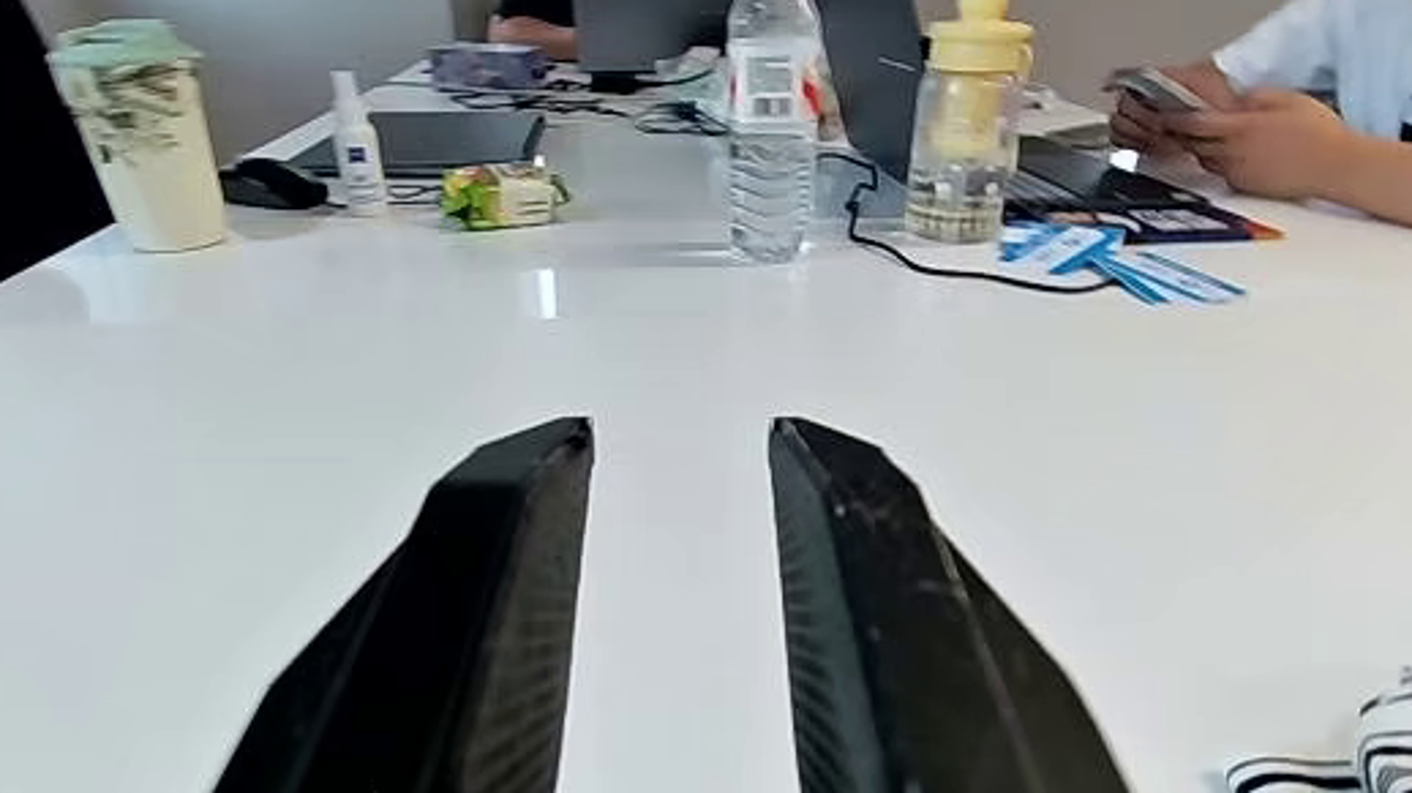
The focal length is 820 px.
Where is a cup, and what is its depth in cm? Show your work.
Location: (148, 134)
Edges: (116, 21), (157, 252)
Size in the image = sqrt((157 - 116)^2 + (252 - 21)^2) = 235 px
Real size: about 16.6 cm
Distance from the camera = focal length * real size / size in the image = 820 * 16.6 / 235 = 57.9 cm
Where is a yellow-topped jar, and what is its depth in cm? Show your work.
Location: (966, 118)
Edges: (920, 102), (1012, 114)
Size in the image = sqrt((1012 - 920)^2 + (114 - 102)^2) = 93 px
Real size: about 7.1 cm
Distance from the camera = focal length * real size / size in the image = 820 * 7.1 / 93 = 62.6 cm
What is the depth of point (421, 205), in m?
0.76
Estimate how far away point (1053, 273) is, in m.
0.61
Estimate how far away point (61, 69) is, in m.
0.56
